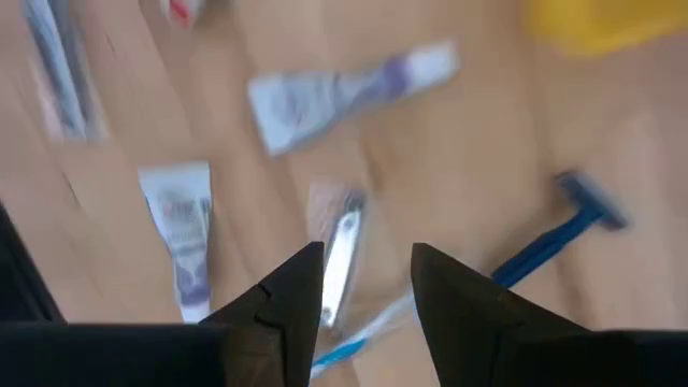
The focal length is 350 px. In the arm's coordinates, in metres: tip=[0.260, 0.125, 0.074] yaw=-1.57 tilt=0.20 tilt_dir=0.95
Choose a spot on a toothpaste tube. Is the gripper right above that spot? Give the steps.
Toothpaste tube: at (302, 101)
Where the gripper would land: (386, 191)
Error right in the image ~ -0.043 m
Error up in the image ~ 0.048 m
Image right, in the arm's axes = (cos(yaw), sin(yaw)) = (cos(-1.57), sin(-1.57)) = (0.001, -1.000)
Image up, in the arm's axes = (-sin(yaw), cos(yaw)) = (1.000, 0.001)
Move = error right * image right + error up * image up = -0.043 * (0.001, -1.000) + 0.048 * (1.000, 0.001) = (0.048, 0.043) m
Goal = tip + move = (0.260, 0.125) + (0.048, 0.043) = (0.308, 0.168) m
Distance to move = sqrt(0.048**2 + 0.043**2) = 0.064 m
Lined up (within 0.02 m)? 0.064 >= 0.02, so no
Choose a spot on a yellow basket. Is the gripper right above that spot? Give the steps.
Yellow basket: at (591, 27)
Where the gripper would land: (386, 191)
Error right in the image ~ 0.067 m
Error up in the image ~ 0.071 m
Image right, in the arm's axes = (cos(yaw), sin(yaw)) = (cos(-1.57), sin(-1.57)) = (0.001, -1.000)
Image up, in the arm's axes = (-sin(yaw), cos(yaw)) = (1.000, 0.001)
Move = error right * image right + error up * image up = 0.067 * (0.001, -1.000) + 0.071 * (1.000, 0.001) = (0.071, -0.067) m
Goal = tip + move = (0.260, 0.125) + (0.071, -0.067) = (0.331, 0.058) m
Distance to move = sqrt(0.071**2 + (-0.067)**2) = 0.098 m
Lined up (within 0.02 m)? 0.098 >= 0.02, so no
